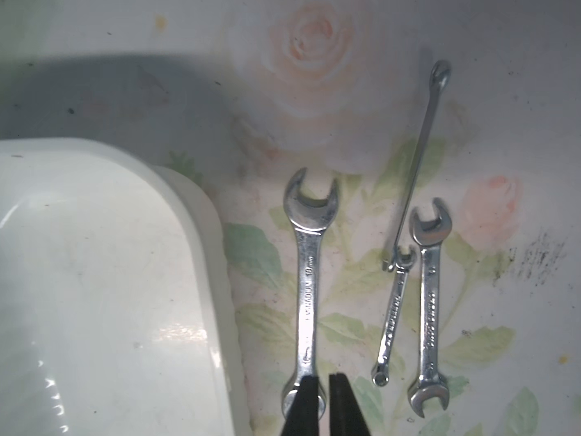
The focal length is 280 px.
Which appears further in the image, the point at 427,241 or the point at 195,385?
the point at 195,385

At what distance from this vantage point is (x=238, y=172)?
0.182 m

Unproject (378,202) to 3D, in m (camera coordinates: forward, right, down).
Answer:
(0.180, 0.060, -0.009)

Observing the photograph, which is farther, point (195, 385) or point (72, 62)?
point (195, 385)

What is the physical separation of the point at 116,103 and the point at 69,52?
0.114 ft

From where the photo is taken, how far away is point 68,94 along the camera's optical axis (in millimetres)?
180

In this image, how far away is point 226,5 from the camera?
16.6cm

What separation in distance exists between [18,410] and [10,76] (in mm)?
198

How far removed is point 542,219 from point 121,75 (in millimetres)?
286

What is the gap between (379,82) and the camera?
16.8 cm

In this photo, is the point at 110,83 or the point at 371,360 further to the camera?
the point at 371,360

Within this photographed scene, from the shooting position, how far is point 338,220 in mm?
184

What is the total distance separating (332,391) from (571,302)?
0.693ft

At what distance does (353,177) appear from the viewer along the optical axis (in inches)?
7.03

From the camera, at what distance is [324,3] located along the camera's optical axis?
163 millimetres

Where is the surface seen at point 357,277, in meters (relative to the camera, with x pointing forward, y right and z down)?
(0.190, 0.048, 0.039)

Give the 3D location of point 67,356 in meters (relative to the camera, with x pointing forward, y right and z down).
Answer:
(0.206, -0.155, 0.090)

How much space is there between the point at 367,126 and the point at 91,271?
7.92 inches

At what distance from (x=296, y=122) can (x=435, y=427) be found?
0.241 meters

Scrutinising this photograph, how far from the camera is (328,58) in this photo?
0.168 m

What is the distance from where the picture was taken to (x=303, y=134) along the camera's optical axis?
176 millimetres
